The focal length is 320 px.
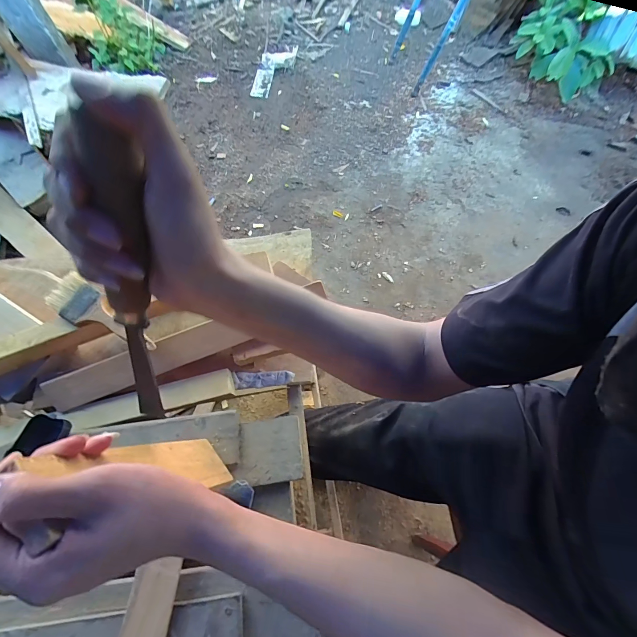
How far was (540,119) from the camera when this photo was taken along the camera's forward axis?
1555mm

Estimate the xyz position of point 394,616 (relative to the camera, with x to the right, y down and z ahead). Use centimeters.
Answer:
(5.5, 21.6, 23.2)

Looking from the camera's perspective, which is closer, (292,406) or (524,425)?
(524,425)

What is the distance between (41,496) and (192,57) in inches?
97.97

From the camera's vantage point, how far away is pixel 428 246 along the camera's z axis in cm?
137.8

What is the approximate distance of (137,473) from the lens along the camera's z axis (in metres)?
0.21

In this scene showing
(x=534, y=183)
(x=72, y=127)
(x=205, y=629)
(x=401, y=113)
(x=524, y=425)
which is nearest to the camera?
(x=72, y=127)

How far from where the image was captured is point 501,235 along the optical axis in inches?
53.92

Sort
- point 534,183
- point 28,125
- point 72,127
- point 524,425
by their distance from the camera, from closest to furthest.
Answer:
point 72,127, point 524,425, point 28,125, point 534,183

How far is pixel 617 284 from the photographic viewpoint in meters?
0.21

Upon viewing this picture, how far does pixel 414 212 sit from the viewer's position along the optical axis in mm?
1458

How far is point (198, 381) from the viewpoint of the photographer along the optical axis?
0.47 metres

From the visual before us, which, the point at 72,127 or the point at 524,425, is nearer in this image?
the point at 72,127

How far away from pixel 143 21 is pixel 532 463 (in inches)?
102.16

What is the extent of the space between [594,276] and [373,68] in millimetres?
1991

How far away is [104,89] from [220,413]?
379 mm

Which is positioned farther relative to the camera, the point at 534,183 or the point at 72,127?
the point at 534,183

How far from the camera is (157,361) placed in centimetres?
47.0

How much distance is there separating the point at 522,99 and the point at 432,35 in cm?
57.2

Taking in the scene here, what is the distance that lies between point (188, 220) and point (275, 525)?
0.767 feet

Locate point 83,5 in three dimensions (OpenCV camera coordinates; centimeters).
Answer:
(-120.1, -159.6, 162.9)

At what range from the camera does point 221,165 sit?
5.218ft

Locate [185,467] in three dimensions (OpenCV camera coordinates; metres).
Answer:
(-0.138, 0.155, 0.331)
